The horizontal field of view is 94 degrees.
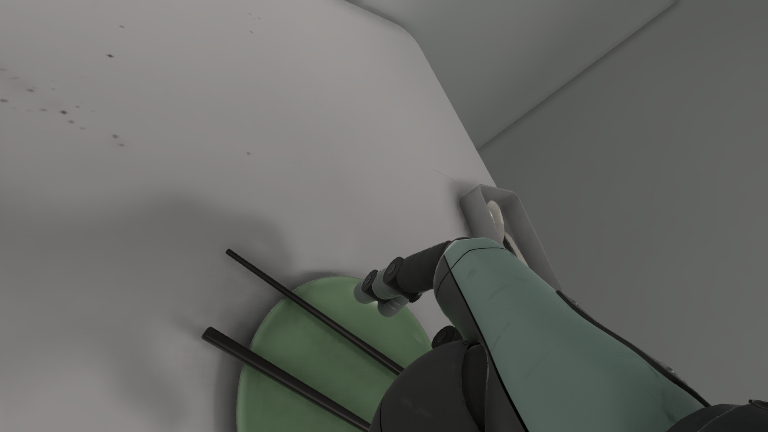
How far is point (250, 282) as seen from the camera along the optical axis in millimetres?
253

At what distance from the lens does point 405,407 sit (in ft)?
0.31

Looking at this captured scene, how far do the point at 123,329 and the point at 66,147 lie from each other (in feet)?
0.39

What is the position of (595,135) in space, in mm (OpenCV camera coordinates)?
(693, -264, 1178)

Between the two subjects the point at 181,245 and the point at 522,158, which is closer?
the point at 181,245

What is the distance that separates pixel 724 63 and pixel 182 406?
1.37m

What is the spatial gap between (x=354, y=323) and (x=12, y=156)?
0.770ft

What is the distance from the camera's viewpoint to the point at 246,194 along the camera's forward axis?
285 millimetres

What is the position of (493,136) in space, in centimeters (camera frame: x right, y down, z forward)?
(42.9, -31.2, 140.9)

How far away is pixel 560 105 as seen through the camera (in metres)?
1.24

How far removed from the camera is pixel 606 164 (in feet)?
3.82

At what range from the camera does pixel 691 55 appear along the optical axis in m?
1.00

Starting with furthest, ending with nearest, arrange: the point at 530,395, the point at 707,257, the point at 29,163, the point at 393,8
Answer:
1. the point at 707,257
2. the point at 393,8
3. the point at 29,163
4. the point at 530,395

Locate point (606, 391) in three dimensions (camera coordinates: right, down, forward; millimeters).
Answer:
(41, 32, 66)

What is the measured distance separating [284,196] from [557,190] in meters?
1.19

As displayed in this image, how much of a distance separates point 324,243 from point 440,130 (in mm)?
324

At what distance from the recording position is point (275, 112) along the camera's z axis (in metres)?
0.35

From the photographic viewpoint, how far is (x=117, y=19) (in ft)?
0.94

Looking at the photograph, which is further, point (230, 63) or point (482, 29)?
point (482, 29)

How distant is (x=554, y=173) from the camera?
4.182ft

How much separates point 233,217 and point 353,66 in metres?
0.30

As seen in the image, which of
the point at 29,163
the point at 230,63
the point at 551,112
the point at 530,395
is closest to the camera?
the point at 530,395

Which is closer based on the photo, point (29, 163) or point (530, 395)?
point (530, 395)
